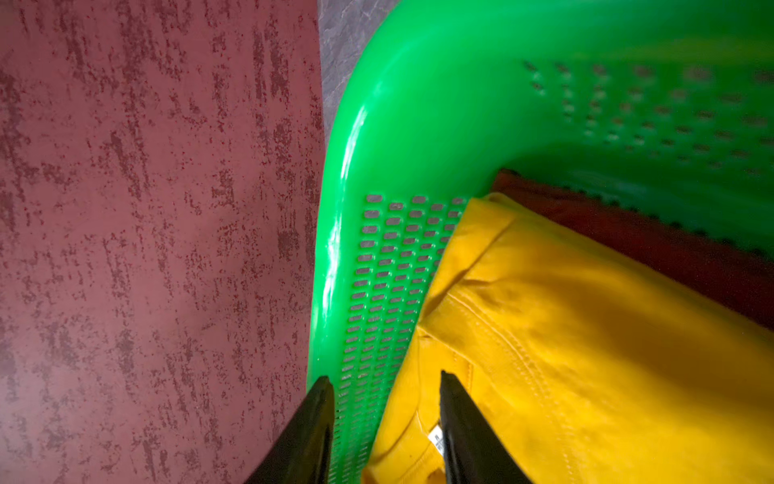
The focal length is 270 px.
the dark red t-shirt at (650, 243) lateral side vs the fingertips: right
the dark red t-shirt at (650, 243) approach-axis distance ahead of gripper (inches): 1
